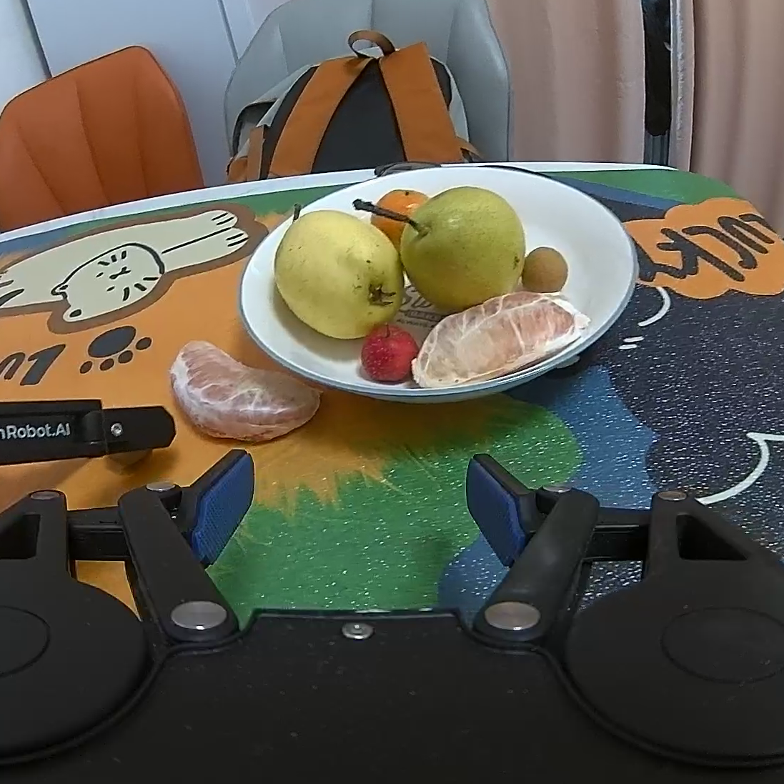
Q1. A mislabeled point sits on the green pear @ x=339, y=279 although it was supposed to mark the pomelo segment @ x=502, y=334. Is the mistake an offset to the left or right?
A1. Left

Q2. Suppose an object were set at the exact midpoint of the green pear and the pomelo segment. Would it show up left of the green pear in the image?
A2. No

